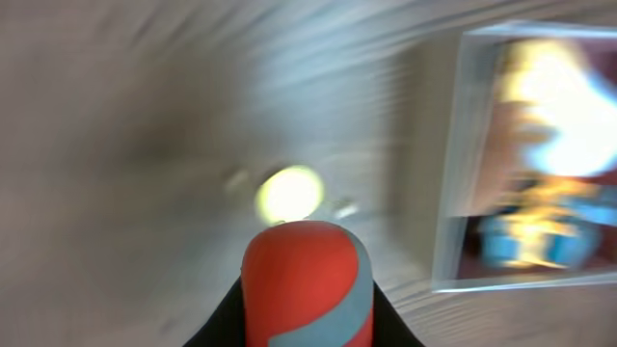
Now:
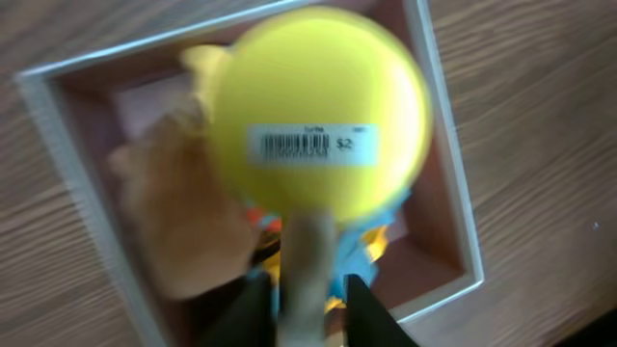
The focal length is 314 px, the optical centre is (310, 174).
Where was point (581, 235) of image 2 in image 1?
out of view
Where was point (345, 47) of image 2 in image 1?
out of view
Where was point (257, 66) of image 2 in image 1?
out of view
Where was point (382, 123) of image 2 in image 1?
out of view
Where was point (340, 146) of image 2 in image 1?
out of view
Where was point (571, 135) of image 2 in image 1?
out of view
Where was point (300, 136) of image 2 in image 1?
out of view
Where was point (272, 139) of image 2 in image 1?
out of view
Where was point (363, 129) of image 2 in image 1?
out of view
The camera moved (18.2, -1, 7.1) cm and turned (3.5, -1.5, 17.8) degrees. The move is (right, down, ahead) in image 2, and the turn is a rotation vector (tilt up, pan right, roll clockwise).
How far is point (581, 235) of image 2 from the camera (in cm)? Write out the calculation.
Same point in image 1: out of view, so can't triangulate
Estimated depth ≈ 33.0 cm
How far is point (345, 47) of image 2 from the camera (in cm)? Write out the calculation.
Same point in image 1: out of view, so can't triangulate
Estimated depth ≈ 7.3 cm
